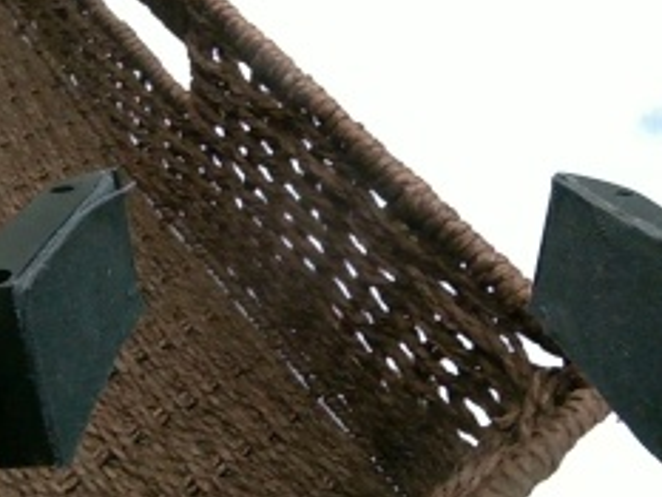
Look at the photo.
Of pixel (x=313, y=26) and pixel (x=561, y=387), which lies nearer to the camera?
Answer:
Pixel (x=561, y=387)
Which one is deeper in the image, pixel (x=353, y=362) or pixel (x=143, y=112)?
Answer:
Pixel (x=143, y=112)
How far away does pixel (x=7, y=106) sit from the point where this was shot? Round it.
Answer:
~29 centimeters
How far does pixel (x=649, y=475) lie from the point of view of this shot? Round it.
Answer:
~24 centimeters
How distant is pixel (x=143, y=112) from pixel (x=649, y=475)? Round it.
Answer:
~25 centimeters
What depth would a depth sensor at the camera report for pixel (x=285, y=200)? Round it.
Answer:
~19 centimeters
For the log: distance between pixel (x=285, y=200) and pixel (x=7, y=106)? Round it.
Answer:
~18 centimeters
distance pixel (x=313, y=26) and pixel (x=353, y=362)
Round it.
Answer:
~25 centimeters
